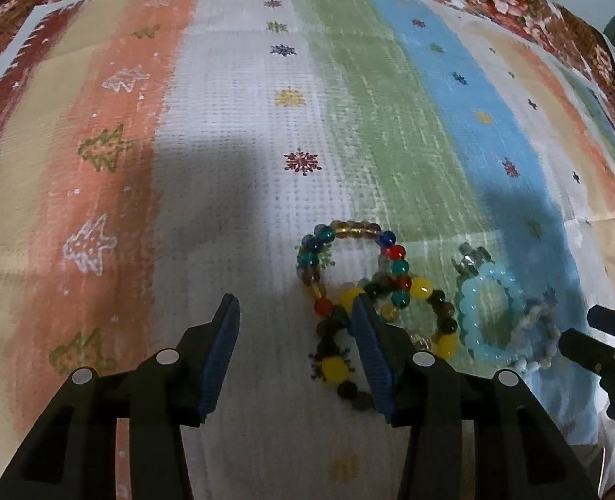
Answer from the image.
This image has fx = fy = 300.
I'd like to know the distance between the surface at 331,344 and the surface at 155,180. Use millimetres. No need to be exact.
A straight line from the surface at 331,344 to the surface at 155,180 would be 137 millimeters long.
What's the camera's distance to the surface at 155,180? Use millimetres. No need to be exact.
In camera coordinates, the surface at 155,180 has a depth of 160 millimeters.
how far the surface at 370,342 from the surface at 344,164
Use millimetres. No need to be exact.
The surface at 344,164 lies at a distance from the surface at 370,342 of about 125 millimeters.
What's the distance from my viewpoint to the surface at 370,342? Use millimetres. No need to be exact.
Along the camera's viewing axis, the surface at 370,342 is 93 millimeters out.
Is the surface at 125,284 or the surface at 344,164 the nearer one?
Of the surface at 125,284 and the surface at 344,164, nearest the camera position is the surface at 125,284.
